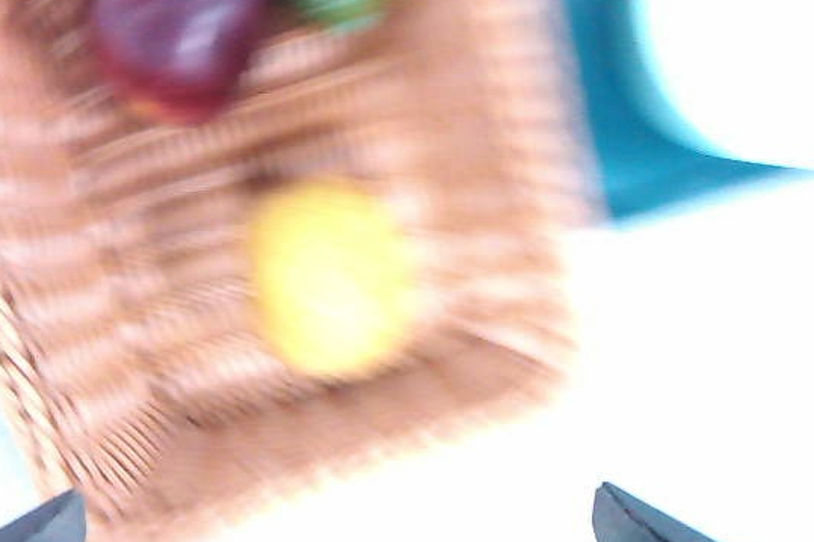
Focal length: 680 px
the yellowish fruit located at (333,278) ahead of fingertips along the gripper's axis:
4.5 inches
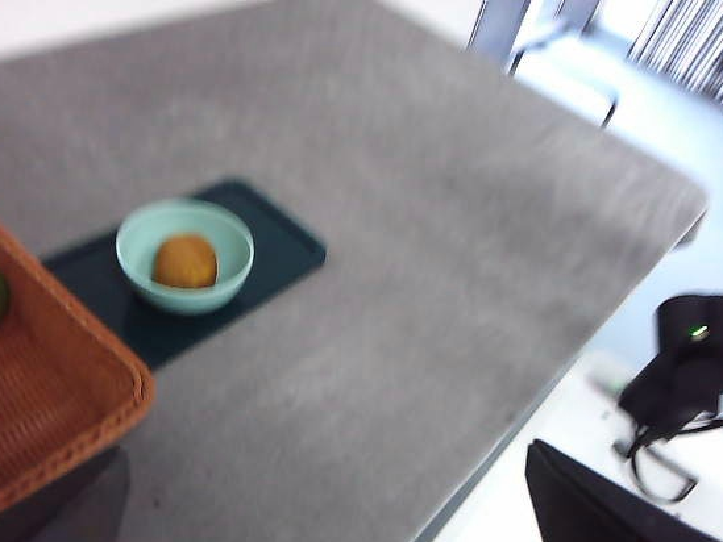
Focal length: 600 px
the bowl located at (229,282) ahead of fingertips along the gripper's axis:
16.1 inches
